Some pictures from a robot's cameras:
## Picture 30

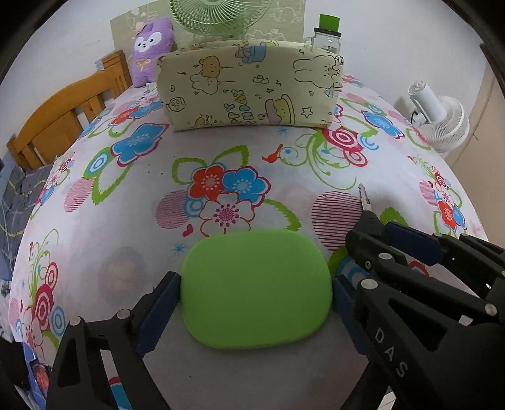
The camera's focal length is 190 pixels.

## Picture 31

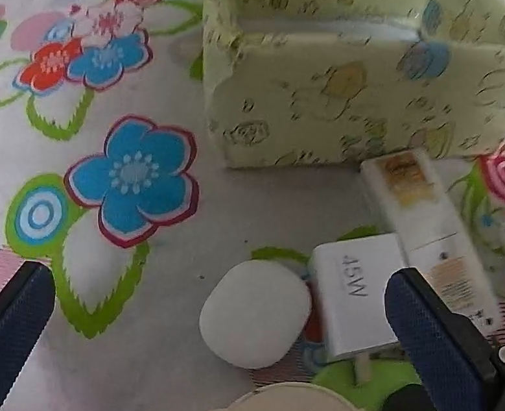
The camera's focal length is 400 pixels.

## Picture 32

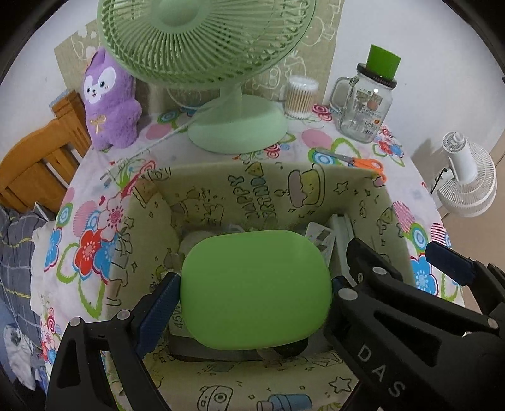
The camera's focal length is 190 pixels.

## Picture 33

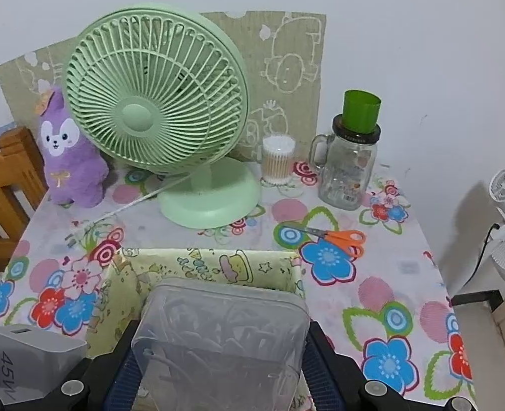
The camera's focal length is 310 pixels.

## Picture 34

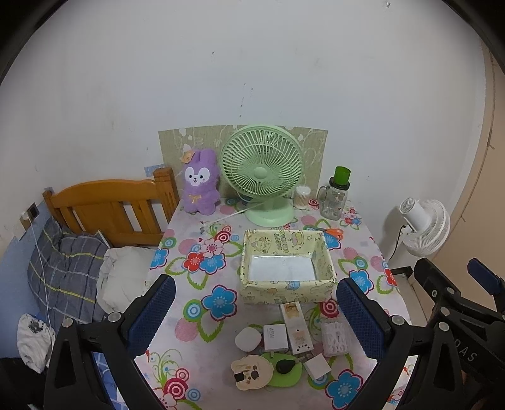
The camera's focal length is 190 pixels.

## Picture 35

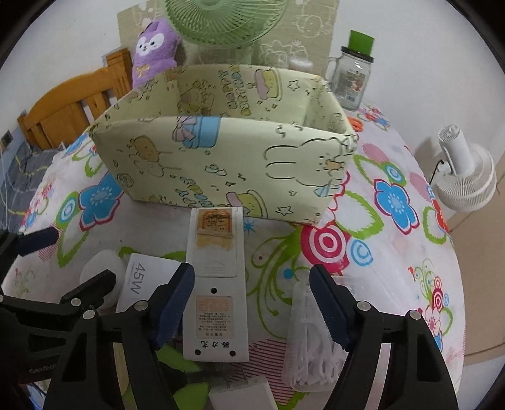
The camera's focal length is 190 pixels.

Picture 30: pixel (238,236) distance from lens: 12 centimeters
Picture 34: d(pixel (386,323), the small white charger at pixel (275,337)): 33 centimeters
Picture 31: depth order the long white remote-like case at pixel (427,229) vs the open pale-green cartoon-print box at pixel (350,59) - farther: the long white remote-like case
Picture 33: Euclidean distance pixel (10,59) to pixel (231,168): 48 centimeters
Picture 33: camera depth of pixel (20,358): 9 centimeters
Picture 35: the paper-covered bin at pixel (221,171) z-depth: 12 centimeters
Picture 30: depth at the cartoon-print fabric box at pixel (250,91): 17 centimeters
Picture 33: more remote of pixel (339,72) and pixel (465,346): pixel (465,346)
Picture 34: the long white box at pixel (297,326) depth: 36 centimeters
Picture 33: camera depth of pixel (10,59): 39 centimeters
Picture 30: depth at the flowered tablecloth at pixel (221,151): 18 centimeters
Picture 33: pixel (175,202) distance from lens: 48 centimeters
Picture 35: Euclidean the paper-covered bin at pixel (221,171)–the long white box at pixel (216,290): 8 centimeters
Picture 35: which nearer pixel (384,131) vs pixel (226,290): pixel (226,290)
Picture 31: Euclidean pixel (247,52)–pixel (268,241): 11 centimeters
